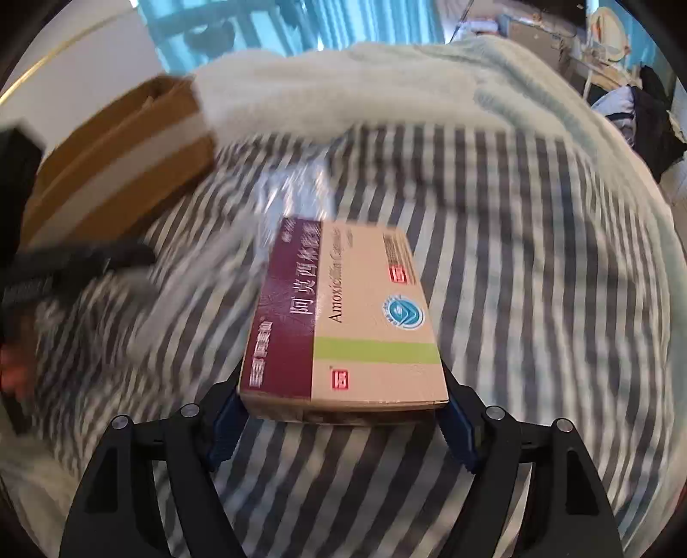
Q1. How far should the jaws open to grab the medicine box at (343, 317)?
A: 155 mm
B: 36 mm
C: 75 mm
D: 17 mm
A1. C

